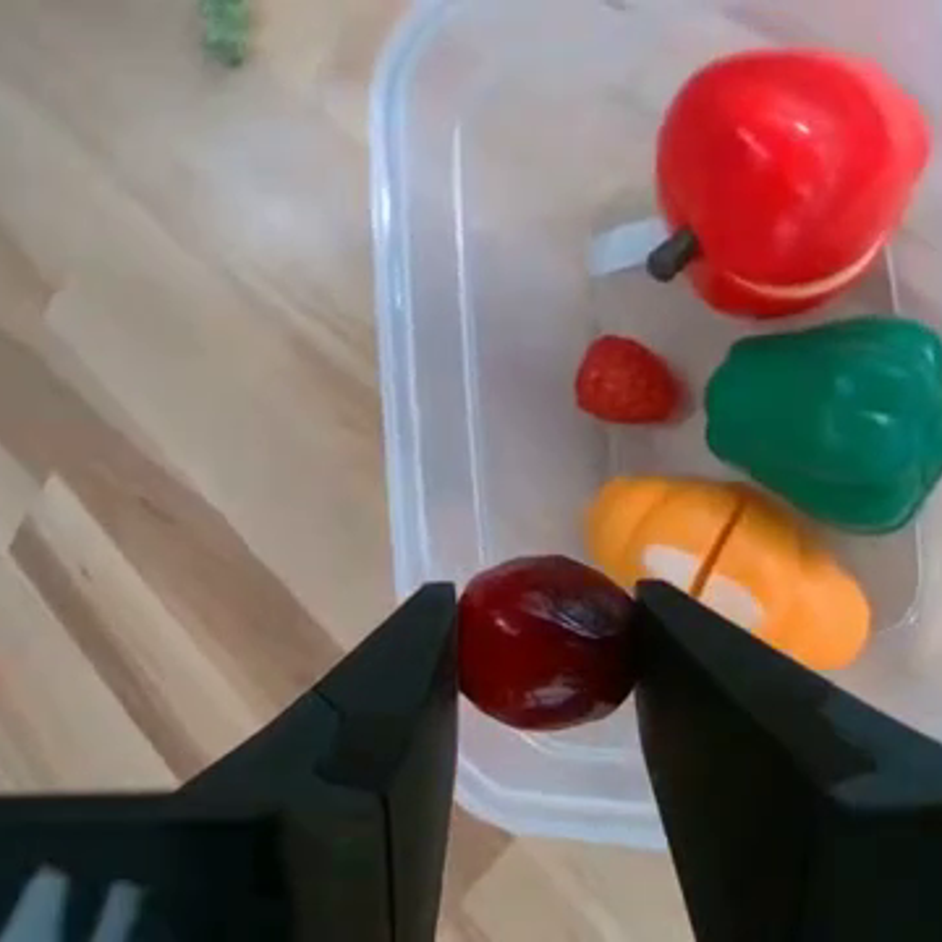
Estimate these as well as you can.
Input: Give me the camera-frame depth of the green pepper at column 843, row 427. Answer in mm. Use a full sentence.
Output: The green pepper at column 843, row 427 is at a depth of 178 mm.
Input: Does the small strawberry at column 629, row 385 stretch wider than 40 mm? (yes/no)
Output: No
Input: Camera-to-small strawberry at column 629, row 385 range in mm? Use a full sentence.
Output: In camera coordinates, the small strawberry at column 629, row 385 has a depth of 223 mm.
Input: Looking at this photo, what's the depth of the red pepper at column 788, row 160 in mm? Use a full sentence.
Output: The red pepper at column 788, row 160 has a depth from the camera of 175 mm.
